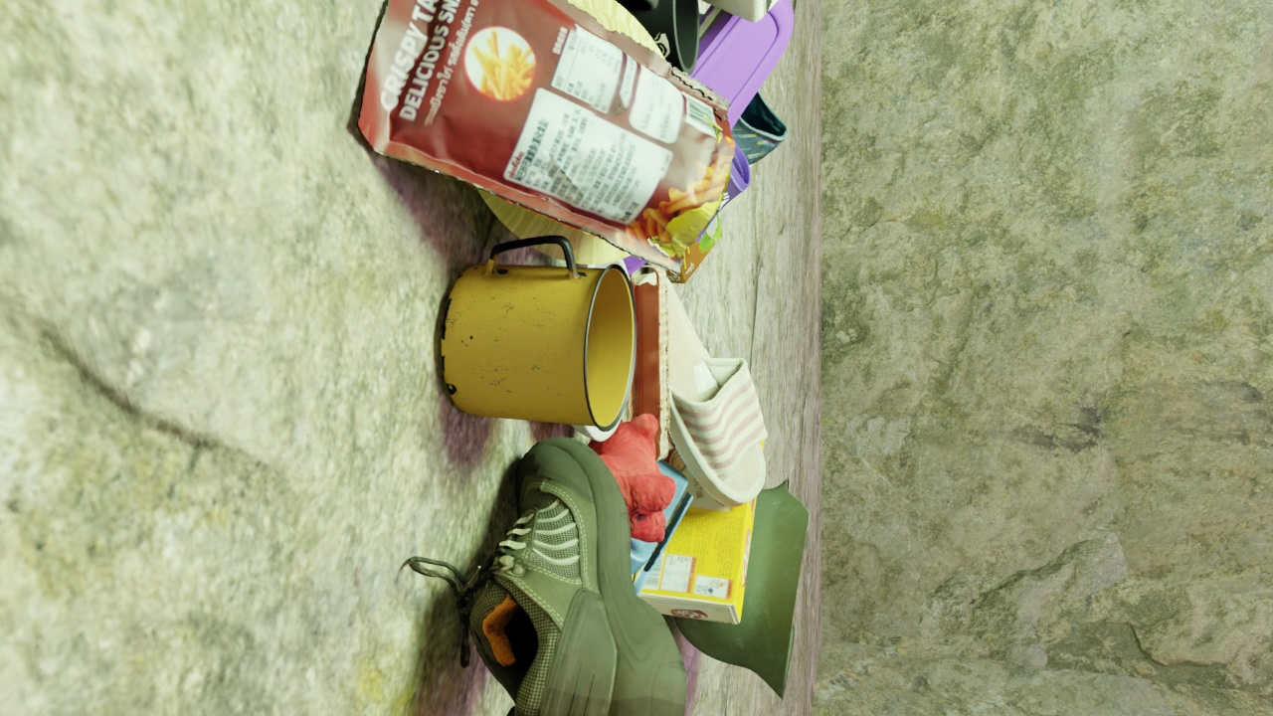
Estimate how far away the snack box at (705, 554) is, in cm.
100.2
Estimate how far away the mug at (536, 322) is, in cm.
55.6
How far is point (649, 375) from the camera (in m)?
0.80
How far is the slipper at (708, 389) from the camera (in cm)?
91.1
